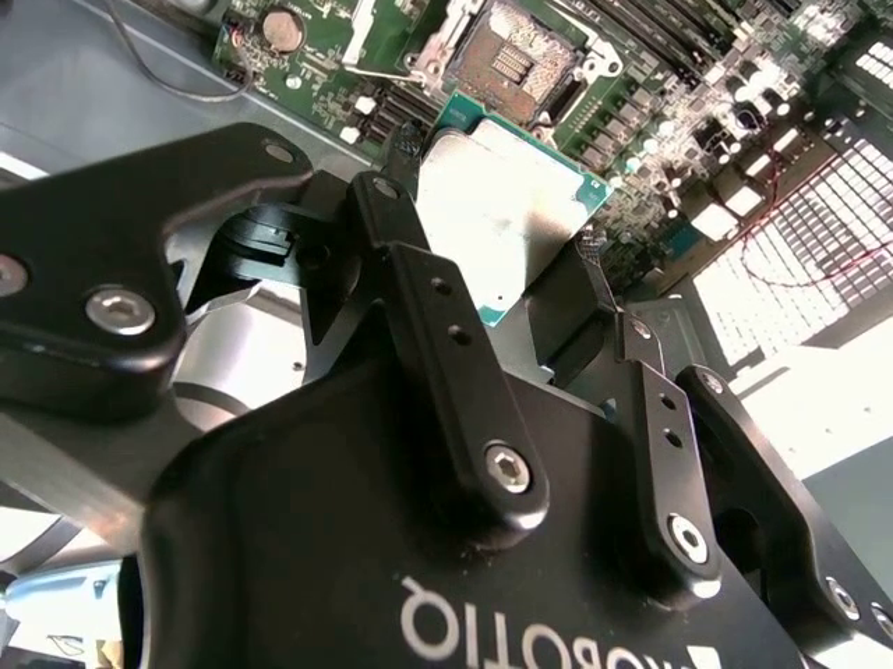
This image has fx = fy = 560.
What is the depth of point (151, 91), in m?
0.271
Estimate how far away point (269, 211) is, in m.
0.104
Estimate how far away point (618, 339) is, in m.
0.127
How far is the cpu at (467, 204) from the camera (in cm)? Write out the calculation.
Actual size ≈ 4.5 cm
Edges: (418, 173), (552, 257)
Size in pixels = sqrt((552 - 418)^2 + (257 - 173)^2) = 158 px
Distance = focal length * actual size / size in pixels = 560 * 4.5 / 158 = 15.9 cm
